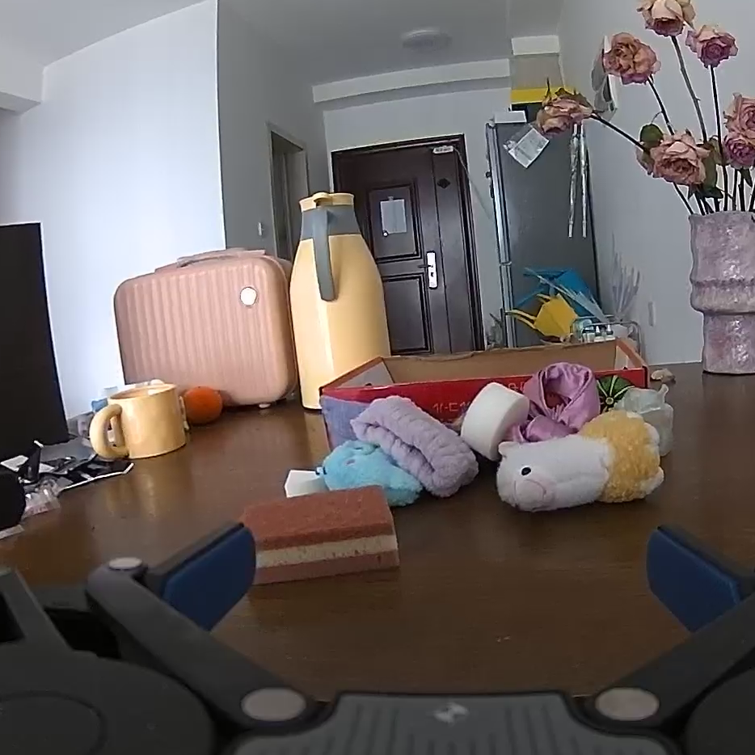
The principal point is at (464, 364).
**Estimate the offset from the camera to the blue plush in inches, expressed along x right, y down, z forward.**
(-2.4, 2.5, 17.6)

